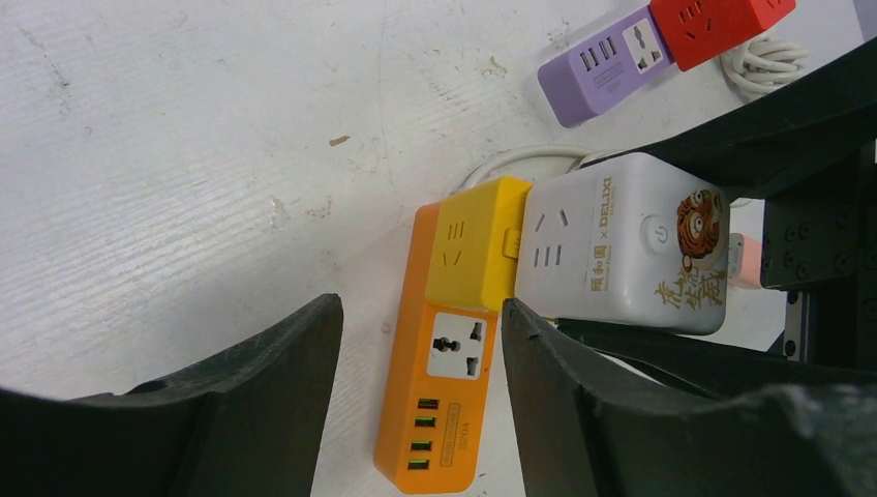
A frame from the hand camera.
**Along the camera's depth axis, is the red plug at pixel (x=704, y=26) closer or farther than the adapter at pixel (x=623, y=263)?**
Farther.

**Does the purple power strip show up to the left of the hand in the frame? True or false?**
False.

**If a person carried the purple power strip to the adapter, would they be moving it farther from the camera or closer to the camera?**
Closer.

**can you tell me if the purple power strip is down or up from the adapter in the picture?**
Up.

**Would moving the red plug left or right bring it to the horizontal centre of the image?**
Left.

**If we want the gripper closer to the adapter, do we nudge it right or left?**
Right.

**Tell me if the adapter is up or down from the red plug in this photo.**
Down.

